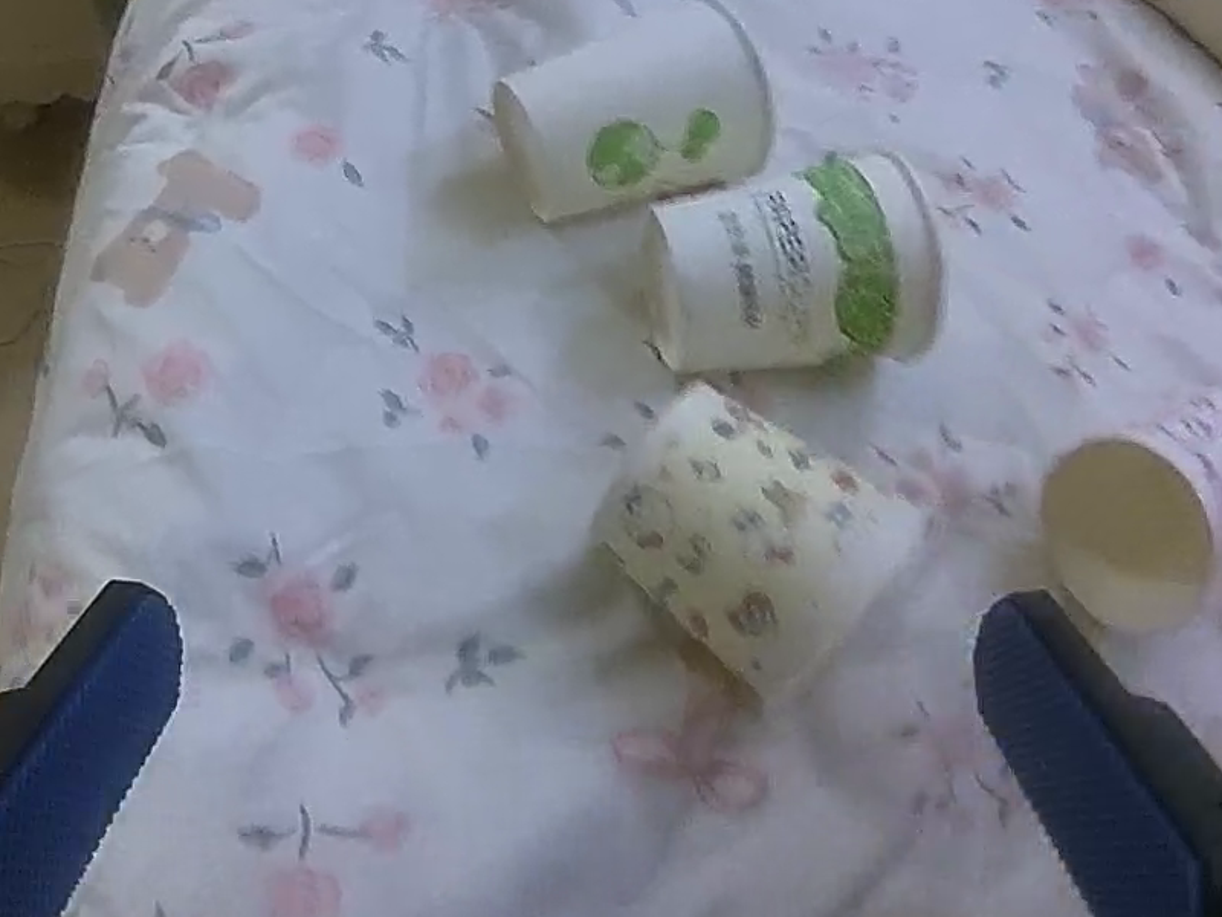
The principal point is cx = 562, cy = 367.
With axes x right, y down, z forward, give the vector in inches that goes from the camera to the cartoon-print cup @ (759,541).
(1.7, 2.0, 8.6)

